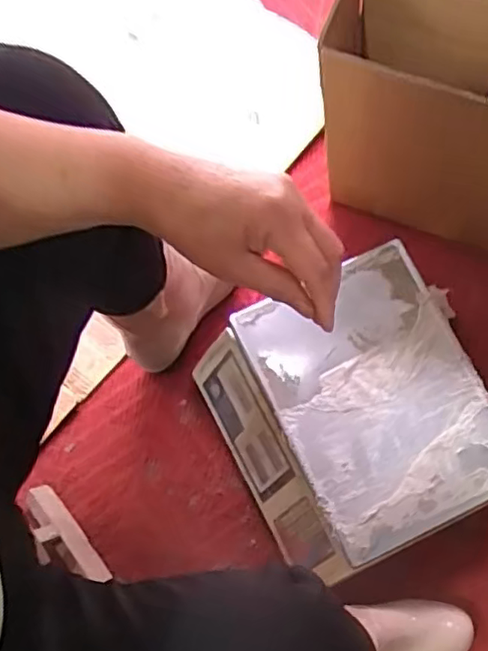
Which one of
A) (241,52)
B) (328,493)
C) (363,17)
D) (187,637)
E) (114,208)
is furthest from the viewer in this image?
(241,52)

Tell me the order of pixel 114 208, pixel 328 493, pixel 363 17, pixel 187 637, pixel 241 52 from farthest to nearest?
pixel 241 52, pixel 363 17, pixel 328 493, pixel 114 208, pixel 187 637

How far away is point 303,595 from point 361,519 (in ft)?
0.978

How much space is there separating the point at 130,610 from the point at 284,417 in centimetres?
35.6

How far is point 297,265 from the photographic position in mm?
377

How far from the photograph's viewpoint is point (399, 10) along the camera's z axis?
746mm

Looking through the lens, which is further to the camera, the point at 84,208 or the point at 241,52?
the point at 241,52

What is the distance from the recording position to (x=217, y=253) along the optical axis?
1.242 feet

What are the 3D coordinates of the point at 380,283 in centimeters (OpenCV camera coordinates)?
(16.8, -4.5, 74.1)

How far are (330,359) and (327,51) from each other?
310 millimetres

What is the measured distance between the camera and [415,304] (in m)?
0.716

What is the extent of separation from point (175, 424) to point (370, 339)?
287 millimetres

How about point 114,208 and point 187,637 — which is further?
point 114,208

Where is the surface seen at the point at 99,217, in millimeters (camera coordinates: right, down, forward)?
(-78, -53, 402)

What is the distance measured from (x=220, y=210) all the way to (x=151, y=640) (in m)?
0.253

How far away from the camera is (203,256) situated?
1.259 ft

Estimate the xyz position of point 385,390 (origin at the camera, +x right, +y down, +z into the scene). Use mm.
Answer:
(165, 76, 679)

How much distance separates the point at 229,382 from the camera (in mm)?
779

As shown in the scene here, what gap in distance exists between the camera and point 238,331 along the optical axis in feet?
2.464

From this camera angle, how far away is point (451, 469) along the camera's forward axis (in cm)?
62.1

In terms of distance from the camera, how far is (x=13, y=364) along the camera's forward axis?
1.821 feet

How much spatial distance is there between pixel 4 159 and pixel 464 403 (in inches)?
18.93

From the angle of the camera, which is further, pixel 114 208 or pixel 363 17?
pixel 363 17
